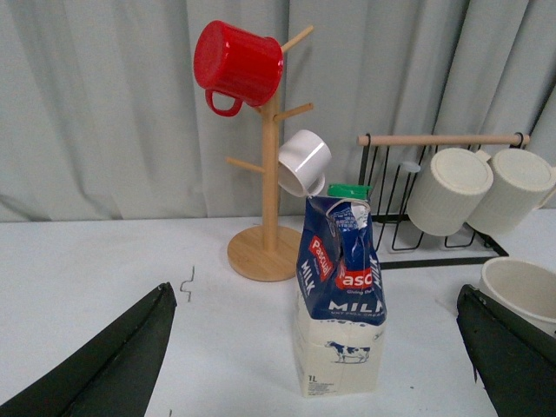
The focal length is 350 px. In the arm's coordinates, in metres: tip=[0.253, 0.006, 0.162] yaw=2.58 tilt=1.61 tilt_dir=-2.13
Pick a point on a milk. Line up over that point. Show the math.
Milk: pixel (340, 296)
Where the gripper would land: below the picture
Offset right in the picture ≈ 0.042 m
Offset up in the picture ≈ 0.121 m
Picture right, in the arm's axes = (cos(yaw), sin(yaw)) = (cos(2.58), sin(2.58)) = (-0.846, 0.533)
Picture up, in the arm's axes = (-sin(yaw), cos(yaw)) = (-0.533, -0.846)
Move = offset right * picture right + offset up * picture up = 0.042 * (-0.846, 0.533) + 0.121 * (-0.533, -0.846) = (-0.100, -0.080) m
New position = tip + move = (0.253, 0.006) + (-0.100, -0.080) = (0.153, -0.074) m
Length of the move = sqrt((-0.100)^2 + (-0.080)^2) = 0.128 m
Lined up already (within 0.02 m)? 0.128 >= 0.02, so no
